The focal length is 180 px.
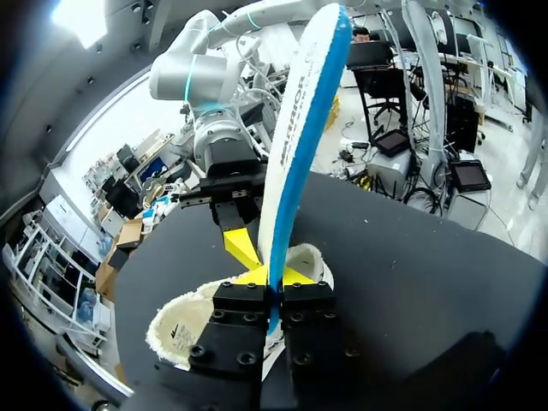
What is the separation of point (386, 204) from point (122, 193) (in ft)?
12.122

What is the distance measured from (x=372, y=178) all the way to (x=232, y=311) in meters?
1.102

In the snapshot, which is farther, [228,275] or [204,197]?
[228,275]

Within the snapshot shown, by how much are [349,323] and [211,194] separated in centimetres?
20.9

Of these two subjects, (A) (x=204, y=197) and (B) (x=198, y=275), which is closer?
(A) (x=204, y=197)

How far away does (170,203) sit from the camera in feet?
3.683

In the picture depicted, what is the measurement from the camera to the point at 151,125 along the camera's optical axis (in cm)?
328.1

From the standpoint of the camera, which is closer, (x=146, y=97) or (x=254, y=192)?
(x=254, y=192)

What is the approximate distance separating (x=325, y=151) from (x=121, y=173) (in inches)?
169.50

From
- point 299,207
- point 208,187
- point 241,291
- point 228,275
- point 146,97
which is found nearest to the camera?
point 241,291

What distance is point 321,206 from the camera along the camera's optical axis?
0.291m

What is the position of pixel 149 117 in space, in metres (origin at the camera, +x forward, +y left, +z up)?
(3.183, 2.990, 1.970)

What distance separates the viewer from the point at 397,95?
1.234 meters

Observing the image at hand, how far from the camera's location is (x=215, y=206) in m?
0.190

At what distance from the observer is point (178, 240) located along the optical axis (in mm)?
404

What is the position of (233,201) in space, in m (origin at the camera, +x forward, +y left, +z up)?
(0.192, 0.046, -0.001)

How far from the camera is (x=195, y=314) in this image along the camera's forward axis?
131mm

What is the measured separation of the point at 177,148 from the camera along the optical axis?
4.098ft

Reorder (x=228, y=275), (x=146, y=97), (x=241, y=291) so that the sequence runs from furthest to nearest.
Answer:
1. (x=146, y=97)
2. (x=228, y=275)
3. (x=241, y=291)

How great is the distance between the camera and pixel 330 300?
0.073 meters

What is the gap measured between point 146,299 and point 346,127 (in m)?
2.403

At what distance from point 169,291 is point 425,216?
0.473 metres

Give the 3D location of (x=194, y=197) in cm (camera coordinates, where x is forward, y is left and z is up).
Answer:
(18.6, 8.9, 0.4)
